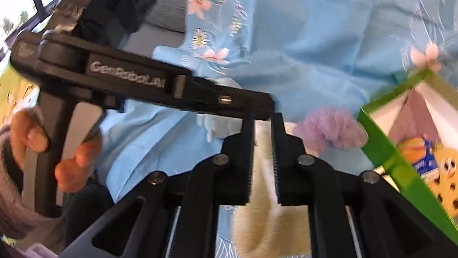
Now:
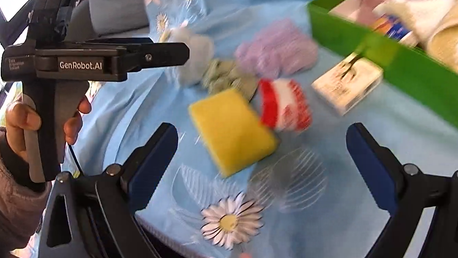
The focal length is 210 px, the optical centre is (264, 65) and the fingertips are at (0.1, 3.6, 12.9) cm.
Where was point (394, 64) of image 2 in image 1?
[410, 188]
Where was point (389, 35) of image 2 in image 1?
[420, 165]
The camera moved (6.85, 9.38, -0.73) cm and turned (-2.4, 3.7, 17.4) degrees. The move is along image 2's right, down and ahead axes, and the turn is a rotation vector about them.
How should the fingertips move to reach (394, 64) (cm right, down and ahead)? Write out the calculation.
Same point in image 1: (410, 188)
Lens distortion: too large to triangulate
Depth ≈ 20.6 cm
Right of the camera ≈ 14.8 cm
Down from the camera ≈ -0.2 cm
From the fingertips = (right, down, depth) − fingertips = (14.8, -0.2, 20.6) − (0.1, 3.6, 12.9) = (14.7, -3.8, 7.7) cm
Between the fingers? no
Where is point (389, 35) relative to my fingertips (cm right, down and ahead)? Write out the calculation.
Same point in image 1: (420, 165)
Lens distortion: too large to triangulate
Depth ≈ 22.6 cm
Right of the camera ≈ 15.6 cm
Down from the camera ≈ -3.8 cm
From the fingertips = (right, down, depth) − fingertips = (15.6, -3.8, 22.6) − (0.1, 3.6, 12.9) = (15.5, -7.4, 9.7) cm
Between the fingers? no
